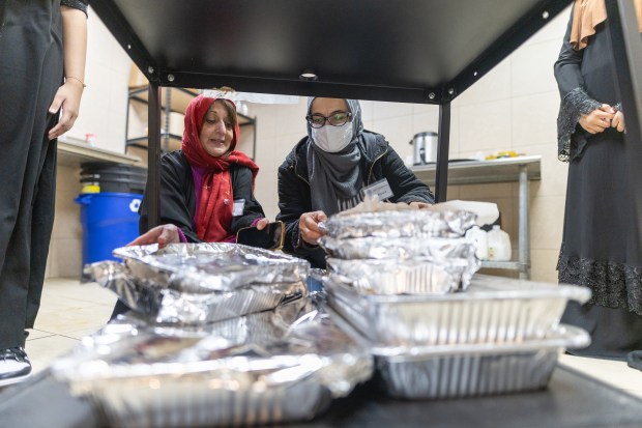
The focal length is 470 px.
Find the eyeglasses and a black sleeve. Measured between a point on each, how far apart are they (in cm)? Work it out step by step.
Eyeglasses: pixel (330, 119), depth ≈ 145.7 cm
Black sleeve: pixel (572, 100), depth ≈ 139.6 cm
Difference in the image plane ≈ 71.2 cm
Depth difference = 145.7 - 139.6 = 6.1 cm
Total distance = √(difference in the image plane² + depth difference²) = √(71.2² + 6.1²) = 71.5 cm
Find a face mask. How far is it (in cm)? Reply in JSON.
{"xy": [332, 137], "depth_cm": 146.9}
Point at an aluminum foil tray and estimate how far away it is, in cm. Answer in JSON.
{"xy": [456, 312], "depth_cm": 59.0}
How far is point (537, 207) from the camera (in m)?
2.601
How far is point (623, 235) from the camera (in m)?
1.306
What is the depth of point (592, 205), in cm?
135.7
